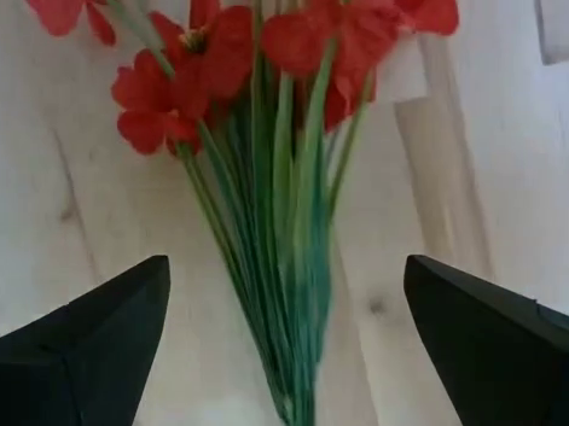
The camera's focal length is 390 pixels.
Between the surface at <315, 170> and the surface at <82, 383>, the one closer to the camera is the surface at <82, 383>.
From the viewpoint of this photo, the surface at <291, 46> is 0.12 m away.
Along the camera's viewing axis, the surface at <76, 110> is 0.14 m out.
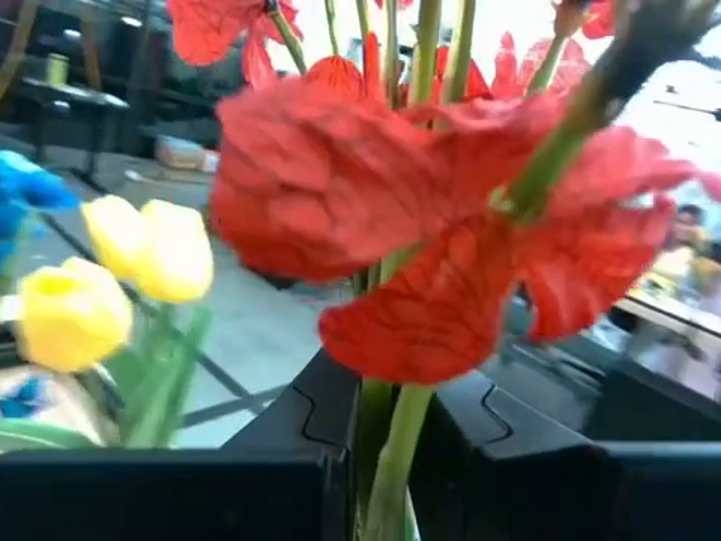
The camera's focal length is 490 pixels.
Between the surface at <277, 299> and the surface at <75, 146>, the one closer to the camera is the surface at <277, 299>.
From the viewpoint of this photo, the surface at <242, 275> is 3.37 m away.
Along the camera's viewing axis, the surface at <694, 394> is 2.23 m out.
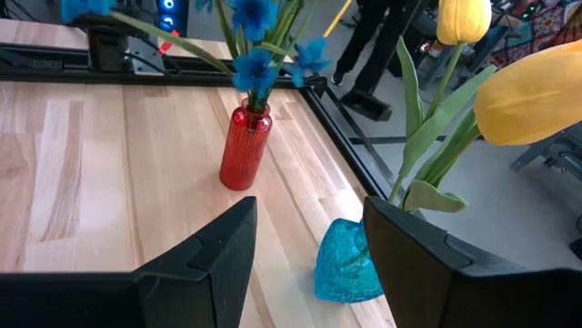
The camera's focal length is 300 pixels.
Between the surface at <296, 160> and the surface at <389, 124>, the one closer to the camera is the surface at <296, 160>.
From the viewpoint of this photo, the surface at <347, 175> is 0.52 m away.
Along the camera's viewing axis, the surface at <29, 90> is 0.43 m out.
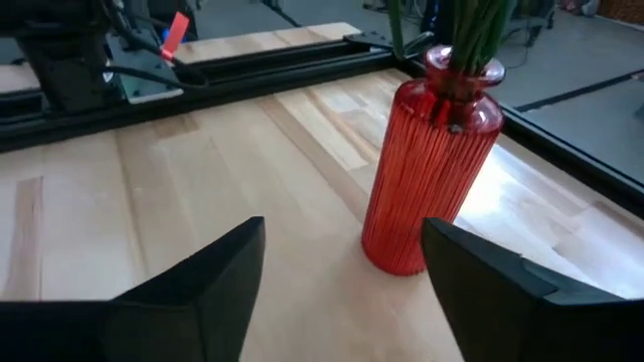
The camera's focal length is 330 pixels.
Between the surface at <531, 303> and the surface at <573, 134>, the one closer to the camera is the surface at <531, 303>.
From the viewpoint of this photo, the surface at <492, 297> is 0.07 m away.
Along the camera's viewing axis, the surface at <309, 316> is 0.19 m out.
